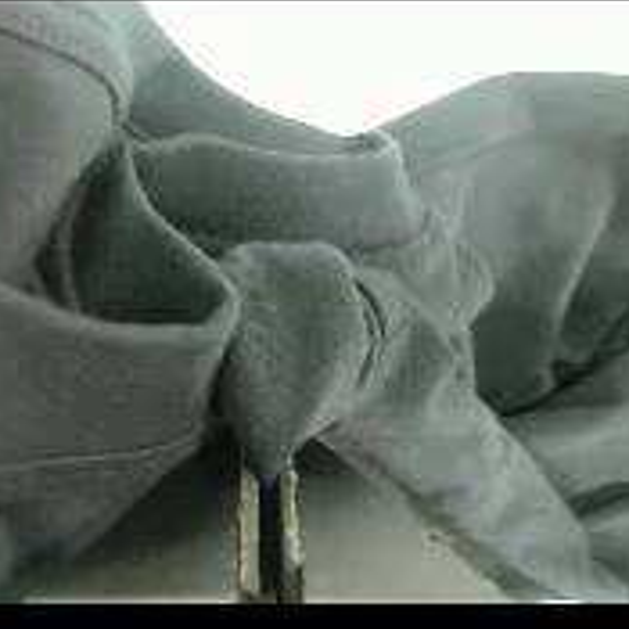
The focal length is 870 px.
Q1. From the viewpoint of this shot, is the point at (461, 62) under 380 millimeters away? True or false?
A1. True

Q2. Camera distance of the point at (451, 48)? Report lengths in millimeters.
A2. 255 millimeters

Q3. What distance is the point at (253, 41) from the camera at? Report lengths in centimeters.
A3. 21.5 centimeters

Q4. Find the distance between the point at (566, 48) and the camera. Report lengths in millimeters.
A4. 283 millimeters

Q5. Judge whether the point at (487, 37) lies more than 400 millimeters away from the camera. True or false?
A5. False

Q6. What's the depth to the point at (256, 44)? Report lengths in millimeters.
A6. 216 millimeters

